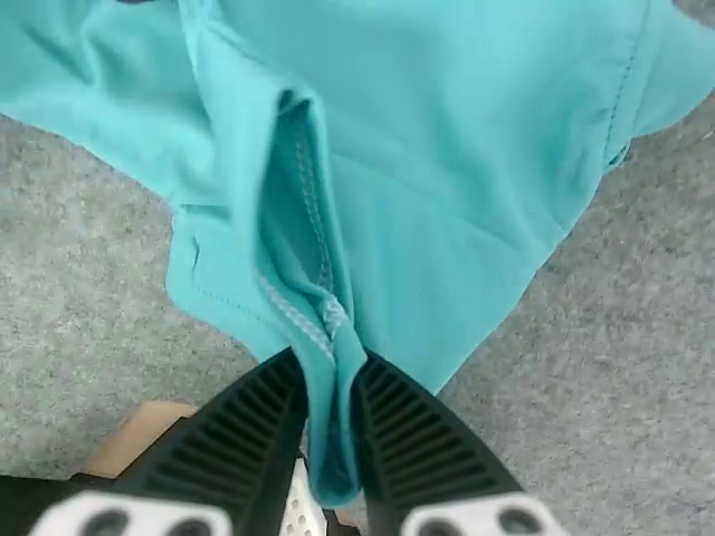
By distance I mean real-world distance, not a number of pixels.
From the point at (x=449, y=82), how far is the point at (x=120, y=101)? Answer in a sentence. From the point at (x=449, y=82) to the point at (x=120, y=101) it is 4.8 inches.
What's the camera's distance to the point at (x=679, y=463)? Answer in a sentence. Relative to the camera, the point at (x=679, y=463) sits at a depth of 10.7 inches.
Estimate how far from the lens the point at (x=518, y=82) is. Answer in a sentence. From the lens, the point at (x=518, y=82) is about 7.4 inches away.
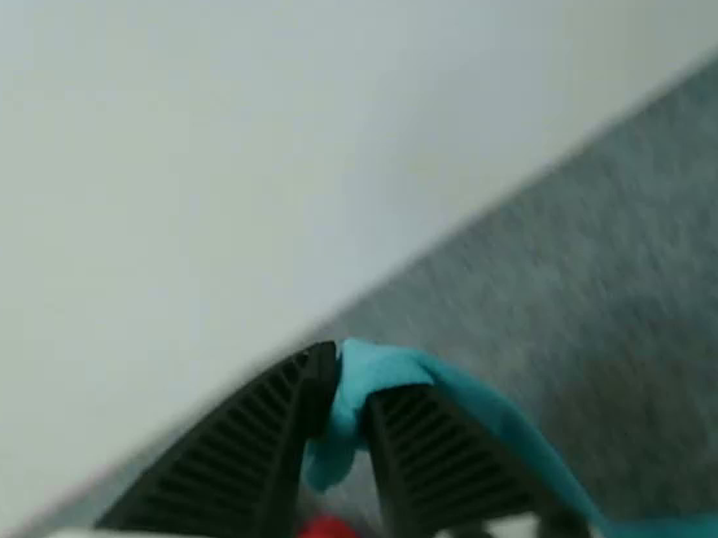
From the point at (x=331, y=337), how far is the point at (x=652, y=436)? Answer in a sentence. From the point at (x=331, y=337) to the point at (x=652, y=436) it is 11.4 inches.
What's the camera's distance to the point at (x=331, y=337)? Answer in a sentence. Relative to the camera, the point at (x=331, y=337) sits at a depth of 22.1 inches.
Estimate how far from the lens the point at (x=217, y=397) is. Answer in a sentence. From the lens, the point at (x=217, y=397) is about 23.3 inches away.
